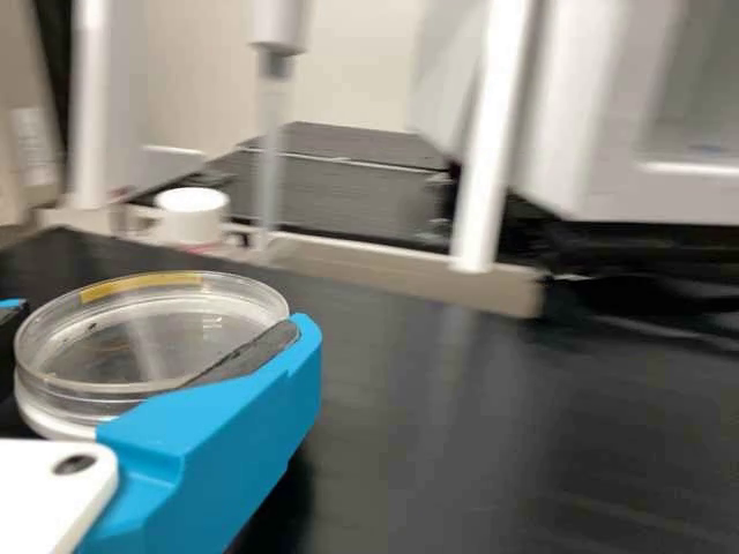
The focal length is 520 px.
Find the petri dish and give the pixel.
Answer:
[128,347]

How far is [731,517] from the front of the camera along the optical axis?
5.52 inches
